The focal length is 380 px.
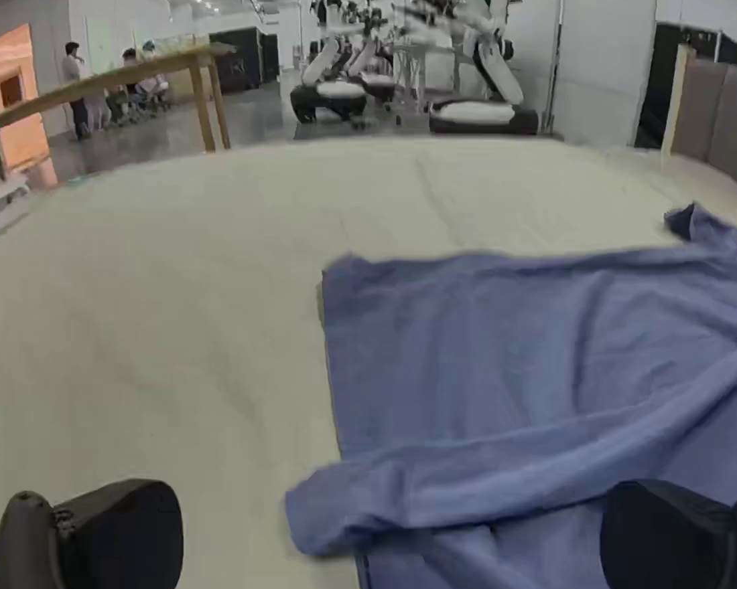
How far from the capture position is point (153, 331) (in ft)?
0.942

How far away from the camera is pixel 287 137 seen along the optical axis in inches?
121.47

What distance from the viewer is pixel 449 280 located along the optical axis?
0.326m

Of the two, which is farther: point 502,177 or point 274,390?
point 502,177

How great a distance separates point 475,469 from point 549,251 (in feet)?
0.932

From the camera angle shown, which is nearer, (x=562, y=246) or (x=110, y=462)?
(x=110, y=462)

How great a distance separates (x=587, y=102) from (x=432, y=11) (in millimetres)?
1505

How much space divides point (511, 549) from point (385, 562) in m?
0.059

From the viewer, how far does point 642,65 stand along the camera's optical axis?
1.814m

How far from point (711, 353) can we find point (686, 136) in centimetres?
108.4

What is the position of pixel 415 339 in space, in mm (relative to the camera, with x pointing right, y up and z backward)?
(33, -32, -268)

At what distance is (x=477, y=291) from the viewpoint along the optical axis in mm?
311

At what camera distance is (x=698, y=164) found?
82.9cm

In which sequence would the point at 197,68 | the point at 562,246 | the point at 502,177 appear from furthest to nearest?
1. the point at 197,68
2. the point at 502,177
3. the point at 562,246

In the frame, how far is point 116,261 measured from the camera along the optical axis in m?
0.393

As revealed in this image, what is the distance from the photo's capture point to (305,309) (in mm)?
306

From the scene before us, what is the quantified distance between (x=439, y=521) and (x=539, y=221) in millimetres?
400

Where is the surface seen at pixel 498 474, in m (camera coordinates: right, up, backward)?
(0.065, -0.092, -0.172)

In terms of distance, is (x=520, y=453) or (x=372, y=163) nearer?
(x=520, y=453)

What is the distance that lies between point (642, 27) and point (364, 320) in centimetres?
293.0

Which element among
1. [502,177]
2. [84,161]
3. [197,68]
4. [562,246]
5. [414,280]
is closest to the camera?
[414,280]

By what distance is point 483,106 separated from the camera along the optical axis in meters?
2.183

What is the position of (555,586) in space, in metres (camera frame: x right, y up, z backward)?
(0.083, -0.134, -0.125)
